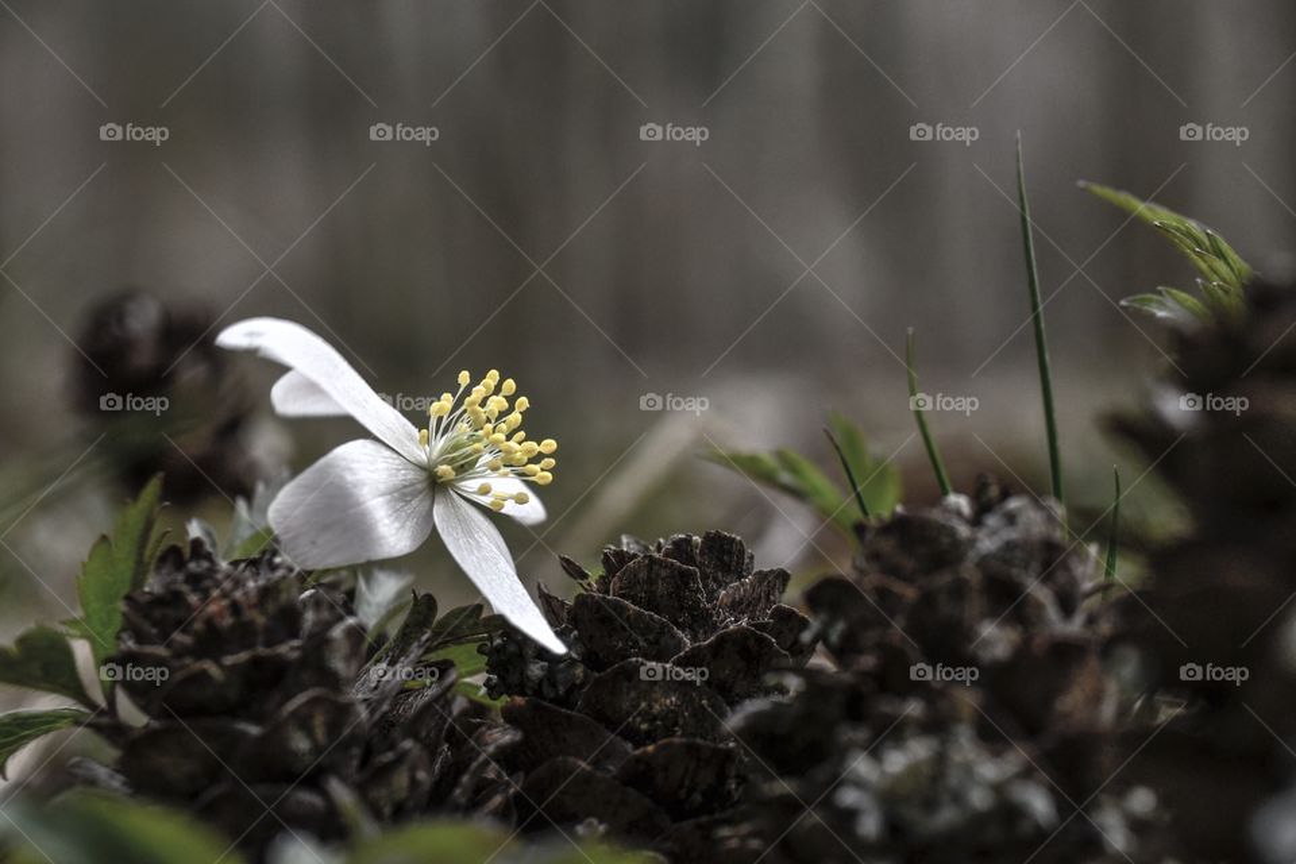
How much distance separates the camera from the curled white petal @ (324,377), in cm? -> 12.7 centimeters.
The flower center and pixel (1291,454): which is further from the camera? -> The flower center.
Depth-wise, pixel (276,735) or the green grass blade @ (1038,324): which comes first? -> Pixel (276,735).
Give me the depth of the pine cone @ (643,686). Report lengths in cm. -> 12.3 centimeters.
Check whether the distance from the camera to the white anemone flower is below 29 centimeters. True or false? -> True.
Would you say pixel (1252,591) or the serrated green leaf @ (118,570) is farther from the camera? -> The serrated green leaf @ (118,570).
